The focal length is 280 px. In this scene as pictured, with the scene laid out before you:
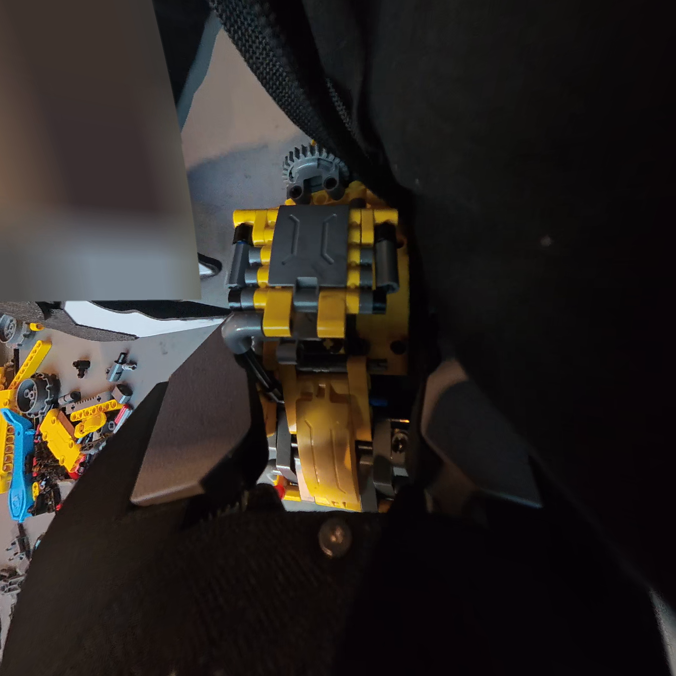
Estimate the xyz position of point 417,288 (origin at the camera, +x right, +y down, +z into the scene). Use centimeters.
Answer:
(3.1, -2.0, 11.2)

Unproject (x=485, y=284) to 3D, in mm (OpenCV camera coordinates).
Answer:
(29, -11, 56)

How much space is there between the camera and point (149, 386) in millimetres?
222

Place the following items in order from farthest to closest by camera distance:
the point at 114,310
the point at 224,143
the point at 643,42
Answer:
the point at 224,143 > the point at 114,310 > the point at 643,42

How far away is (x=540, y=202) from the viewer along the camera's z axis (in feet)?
0.138

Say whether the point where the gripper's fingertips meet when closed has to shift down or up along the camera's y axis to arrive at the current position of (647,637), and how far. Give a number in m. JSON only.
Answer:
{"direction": "down", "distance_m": 0.060}

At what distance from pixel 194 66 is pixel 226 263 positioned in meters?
0.181

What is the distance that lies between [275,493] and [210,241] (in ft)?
0.687

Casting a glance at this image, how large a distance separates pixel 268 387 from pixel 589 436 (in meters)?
0.094

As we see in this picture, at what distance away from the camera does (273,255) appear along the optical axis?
90 mm

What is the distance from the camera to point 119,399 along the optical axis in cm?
22.2

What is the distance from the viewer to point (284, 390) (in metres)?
0.113

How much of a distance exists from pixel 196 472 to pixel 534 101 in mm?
89

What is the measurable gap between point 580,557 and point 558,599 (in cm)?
1.1

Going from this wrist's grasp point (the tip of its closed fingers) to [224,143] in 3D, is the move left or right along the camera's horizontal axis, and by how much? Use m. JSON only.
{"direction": "left", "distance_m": 0.090}

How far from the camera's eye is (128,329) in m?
0.169

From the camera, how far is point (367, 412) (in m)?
0.107

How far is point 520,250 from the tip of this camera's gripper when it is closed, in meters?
0.110

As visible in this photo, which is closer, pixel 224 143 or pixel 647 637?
pixel 647 637

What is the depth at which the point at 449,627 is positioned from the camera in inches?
1.59

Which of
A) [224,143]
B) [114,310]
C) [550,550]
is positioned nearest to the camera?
[550,550]

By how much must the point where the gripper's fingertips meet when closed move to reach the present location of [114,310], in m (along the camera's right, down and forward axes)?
(-0.124, 0.000, 0.005)

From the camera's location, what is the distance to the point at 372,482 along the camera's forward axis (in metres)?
0.112

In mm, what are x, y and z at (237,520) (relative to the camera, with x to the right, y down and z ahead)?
(-18, 33, 52)

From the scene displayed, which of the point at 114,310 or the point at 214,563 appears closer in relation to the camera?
the point at 214,563

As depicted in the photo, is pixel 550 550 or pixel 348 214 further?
pixel 348 214

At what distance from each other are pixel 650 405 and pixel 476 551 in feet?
0.112
